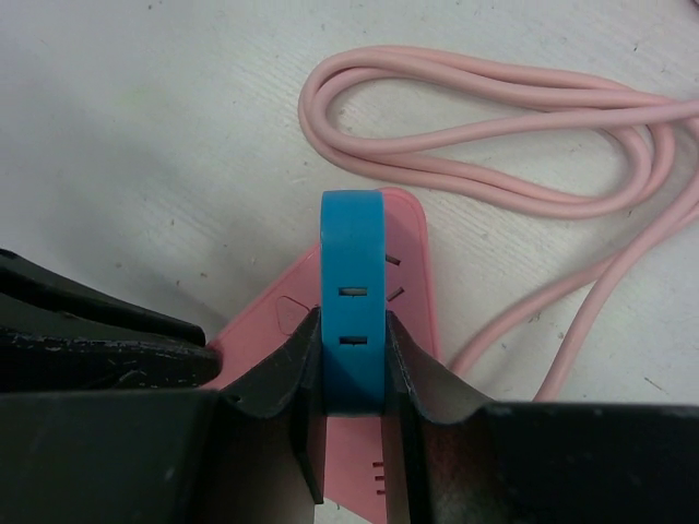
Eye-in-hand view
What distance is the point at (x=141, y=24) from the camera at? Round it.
about 22 cm

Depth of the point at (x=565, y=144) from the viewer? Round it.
about 20 cm

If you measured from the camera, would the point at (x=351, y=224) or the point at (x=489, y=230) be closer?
the point at (x=351, y=224)

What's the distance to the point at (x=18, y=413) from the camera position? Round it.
about 3 cm

